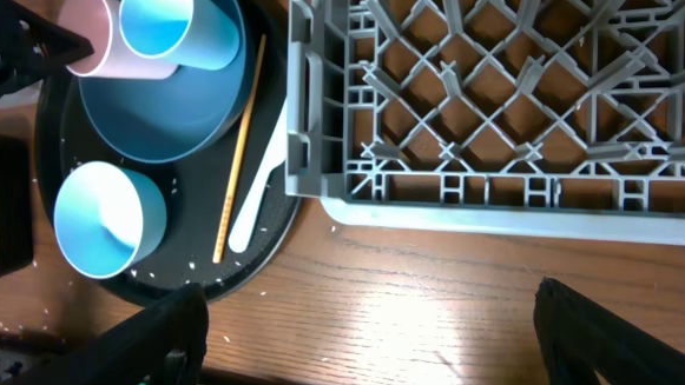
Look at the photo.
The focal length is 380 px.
My fingers reach the chopstick once I move 10.8 centimeters left, 3.0 centimeters up and 32.7 centimeters forward.
In the plane perpendicular to the gripper's axis, the tool must move to align with the pale pink cup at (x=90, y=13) by 25.6 centimeters left and 6.0 centimeters up.
The camera is separated from the pale pink cup by 34.6 centimeters.
